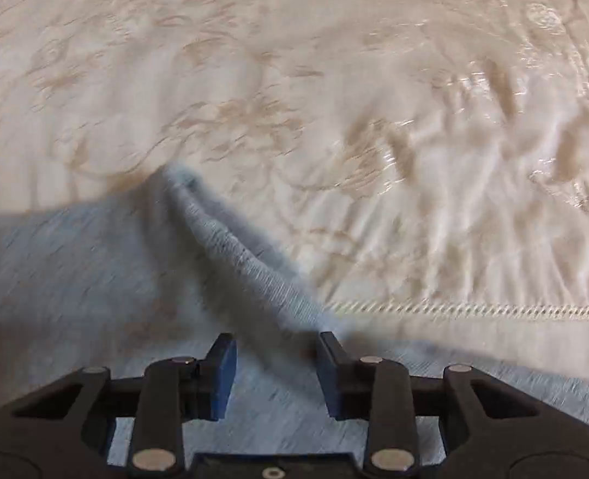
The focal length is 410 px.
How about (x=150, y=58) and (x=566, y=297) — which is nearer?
(x=566, y=297)

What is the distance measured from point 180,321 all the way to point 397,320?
4.22 inches

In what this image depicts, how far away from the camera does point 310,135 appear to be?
244 mm

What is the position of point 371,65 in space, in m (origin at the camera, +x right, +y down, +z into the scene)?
(0.056, -0.125, 0.271)

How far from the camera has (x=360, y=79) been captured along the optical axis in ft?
0.87

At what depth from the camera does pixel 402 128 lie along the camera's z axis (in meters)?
0.24

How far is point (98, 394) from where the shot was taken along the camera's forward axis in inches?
2.96

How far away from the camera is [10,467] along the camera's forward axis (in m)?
0.04

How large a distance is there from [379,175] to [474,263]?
0.07 meters

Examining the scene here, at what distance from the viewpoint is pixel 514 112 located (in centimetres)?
24.7

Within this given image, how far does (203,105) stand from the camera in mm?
262

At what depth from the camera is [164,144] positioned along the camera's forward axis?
0.25 m

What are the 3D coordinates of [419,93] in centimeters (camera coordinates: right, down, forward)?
(8.6, -10.0, 25.6)

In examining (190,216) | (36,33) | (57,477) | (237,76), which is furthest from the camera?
(36,33)

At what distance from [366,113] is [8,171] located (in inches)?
10.37

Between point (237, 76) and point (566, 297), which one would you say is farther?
point (237, 76)

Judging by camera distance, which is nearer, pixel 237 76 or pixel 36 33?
pixel 237 76

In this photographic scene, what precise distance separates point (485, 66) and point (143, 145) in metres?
0.26

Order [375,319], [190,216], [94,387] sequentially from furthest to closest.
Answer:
1. [375,319]
2. [190,216]
3. [94,387]

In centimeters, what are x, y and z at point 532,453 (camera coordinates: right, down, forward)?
(4.1, 3.6, 5.3)

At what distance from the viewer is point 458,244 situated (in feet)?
0.69

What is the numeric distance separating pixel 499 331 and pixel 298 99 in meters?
0.19

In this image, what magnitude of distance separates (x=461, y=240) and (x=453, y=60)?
15.3 cm
